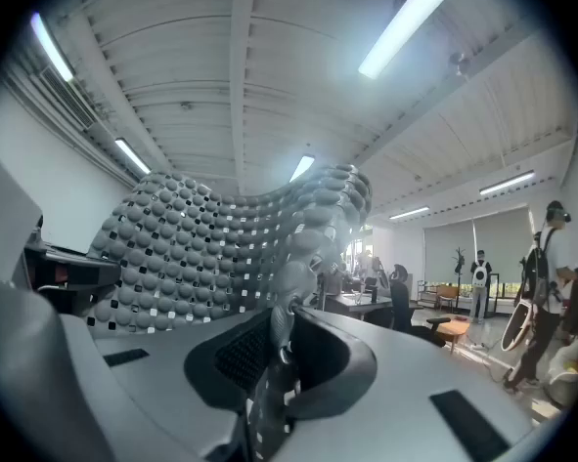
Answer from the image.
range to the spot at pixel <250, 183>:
3.330m
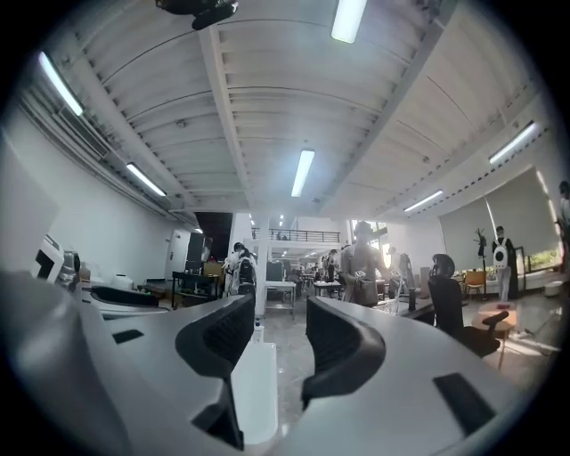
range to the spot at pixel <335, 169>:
2.227m
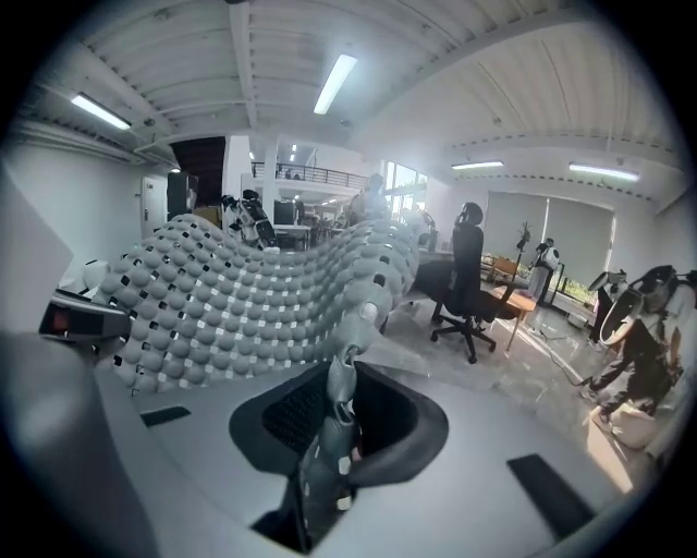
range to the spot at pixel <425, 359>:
1.111m
